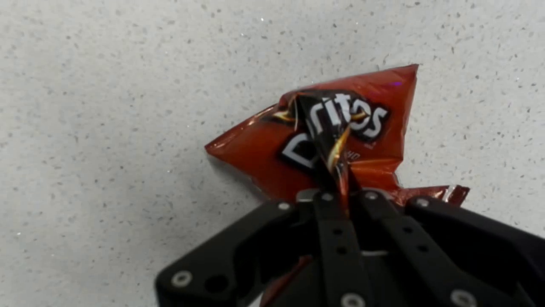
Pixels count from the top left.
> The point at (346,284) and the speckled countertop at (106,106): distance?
18.2 centimeters
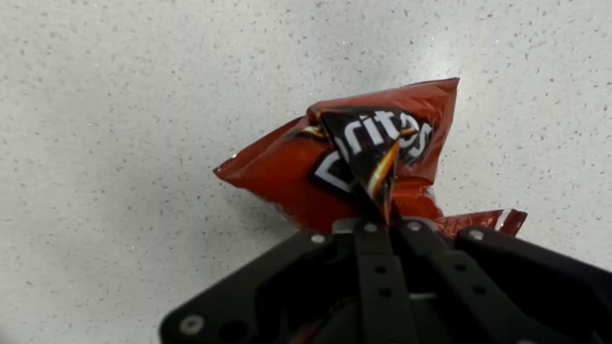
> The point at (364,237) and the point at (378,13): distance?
17.6 centimeters
